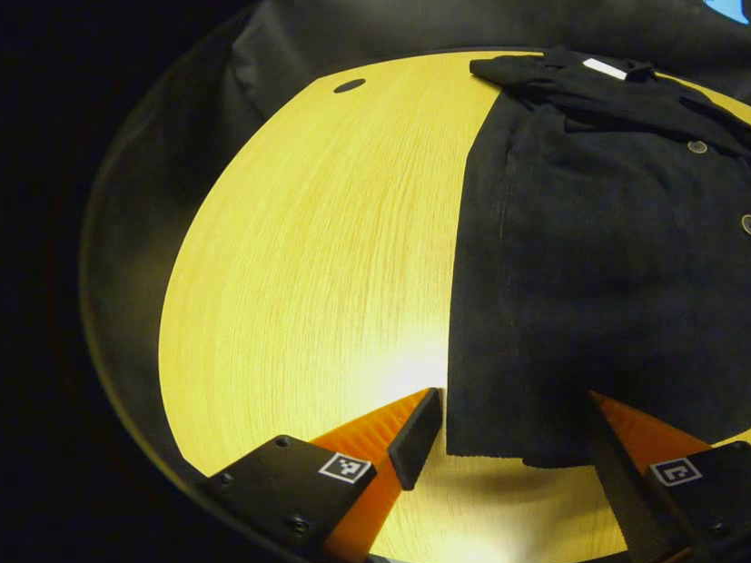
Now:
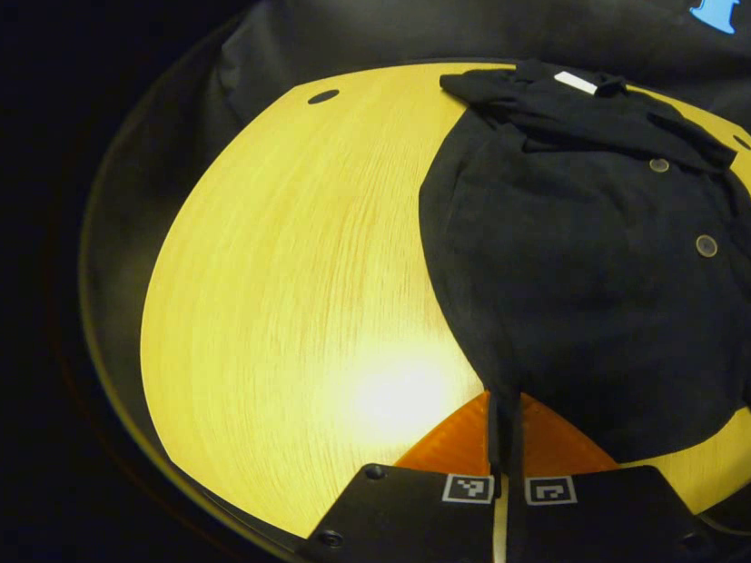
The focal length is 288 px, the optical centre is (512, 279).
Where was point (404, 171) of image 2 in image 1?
[443, 150]
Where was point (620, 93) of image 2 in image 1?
[650, 78]
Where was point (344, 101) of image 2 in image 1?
[372, 88]
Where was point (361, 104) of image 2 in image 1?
[391, 90]
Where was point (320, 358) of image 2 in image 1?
[357, 340]
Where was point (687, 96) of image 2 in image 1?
[712, 84]
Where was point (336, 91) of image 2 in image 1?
[362, 80]
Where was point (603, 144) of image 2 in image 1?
[642, 125]
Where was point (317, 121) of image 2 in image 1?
[346, 107]
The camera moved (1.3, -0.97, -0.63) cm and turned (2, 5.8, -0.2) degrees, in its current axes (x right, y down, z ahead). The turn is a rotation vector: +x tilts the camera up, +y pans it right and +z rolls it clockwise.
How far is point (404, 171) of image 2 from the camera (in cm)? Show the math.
Same point in image 1: (443, 150)
Lens distortion: too large to triangulate
Estimated depth ≈ 21.4 cm
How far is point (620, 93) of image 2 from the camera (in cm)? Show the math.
Same point in image 1: (650, 78)
Lens distortion: too large to triangulate
Estimated depth ≈ 34.0 cm
